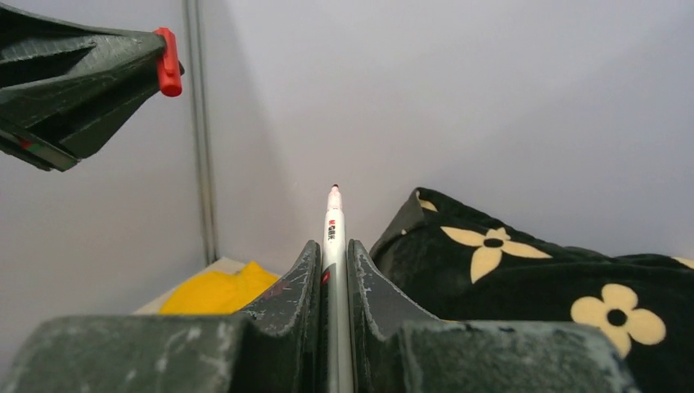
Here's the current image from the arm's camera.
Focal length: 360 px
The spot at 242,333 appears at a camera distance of 4 cm.
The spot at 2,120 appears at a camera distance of 17 cm.
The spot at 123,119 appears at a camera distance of 21 cm.
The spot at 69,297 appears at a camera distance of 67 cm.
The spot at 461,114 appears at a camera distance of 66 cm.
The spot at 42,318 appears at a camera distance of 64 cm.
